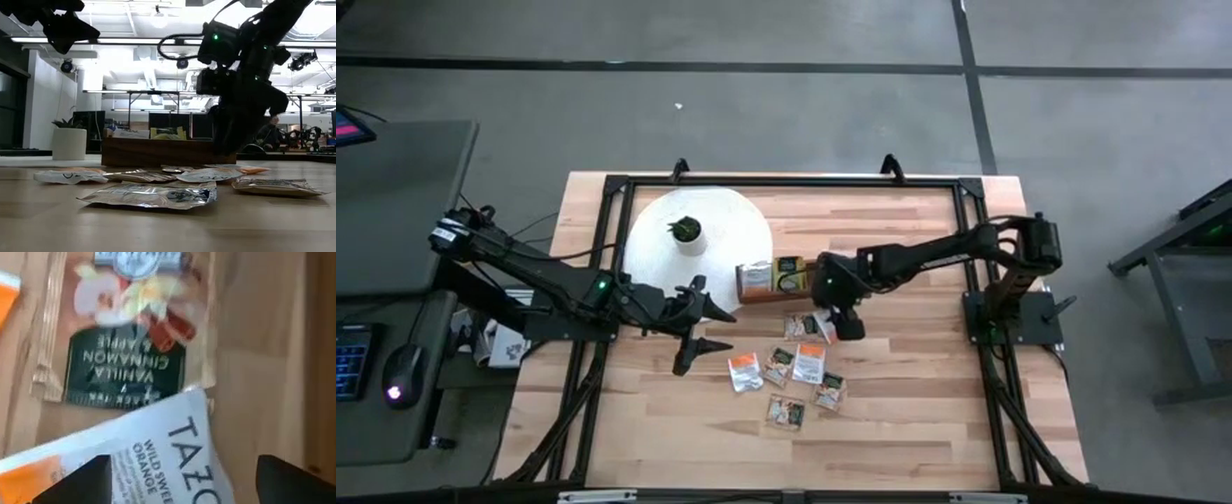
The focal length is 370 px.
From where this photo was taken, how far away is the orange-and-white sachet at (x=161, y=483)? Answer: 126 mm
Q: distance between the orange-and-white sachet at (x=161, y=483) and the brownish sachet at (x=126, y=310)? Answer: 64 mm
Quick one: depth of the brownish sachet at (x=126, y=310)? Answer: 136 mm
Need depth of point (x=214, y=352) from the camera. Answer: 137 mm
Roughly how far is point (x=225, y=340) from point (x=230, y=295) in the actual scene? Answer: 17 mm
